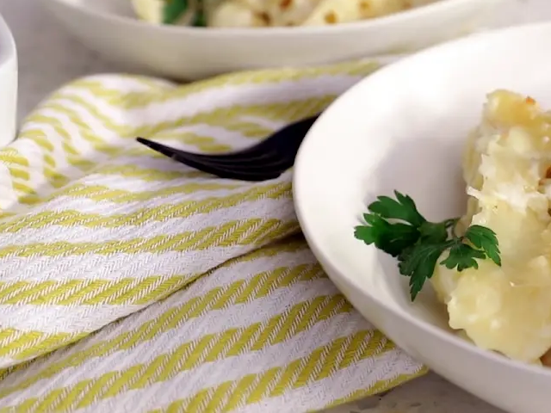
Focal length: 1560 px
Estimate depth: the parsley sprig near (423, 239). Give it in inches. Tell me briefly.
Estimated at 19 inches.
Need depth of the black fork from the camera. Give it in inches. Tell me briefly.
Roughly 21 inches from the viewpoint.
